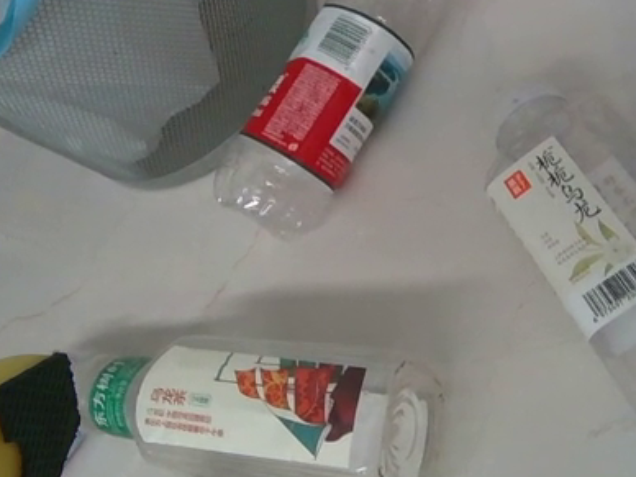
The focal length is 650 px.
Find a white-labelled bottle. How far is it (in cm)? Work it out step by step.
Pixel: (281, 171)
Opposite edges: (306, 31), (398, 86)
Apparent span = sqrt((398 - 306)^2 + (86 - 31)^2) = 107 px
True span: about 6.0 cm
Distance from the camera = focal length * true span / apparent span = 650 * 6.0 / 107 = 36.4 cm
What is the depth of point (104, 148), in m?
0.39
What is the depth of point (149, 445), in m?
0.28
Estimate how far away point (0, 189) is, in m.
0.53
